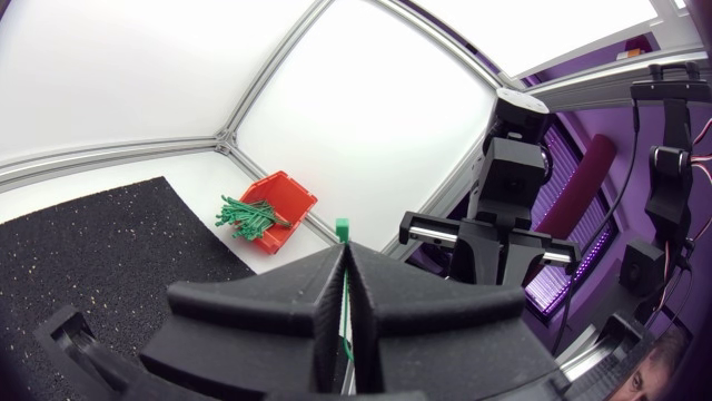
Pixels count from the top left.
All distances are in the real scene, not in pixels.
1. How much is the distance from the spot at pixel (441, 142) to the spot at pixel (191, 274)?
75.8 cm.
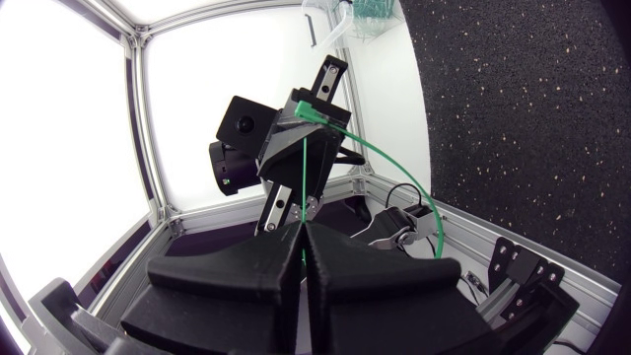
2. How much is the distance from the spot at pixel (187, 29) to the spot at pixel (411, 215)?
91.9 cm.
